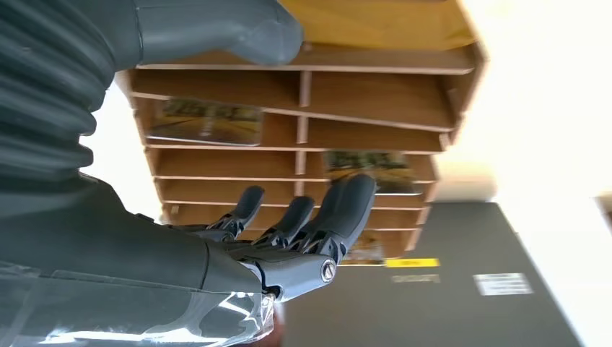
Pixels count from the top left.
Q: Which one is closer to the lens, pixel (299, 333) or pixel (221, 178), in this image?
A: pixel (221, 178)
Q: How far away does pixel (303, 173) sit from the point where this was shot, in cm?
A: approximately 22 cm
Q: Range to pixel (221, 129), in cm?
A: approximately 16 cm
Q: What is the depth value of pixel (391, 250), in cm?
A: approximately 27 cm
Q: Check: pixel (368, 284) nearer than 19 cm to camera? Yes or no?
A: no
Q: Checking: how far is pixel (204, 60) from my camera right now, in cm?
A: approximately 17 cm
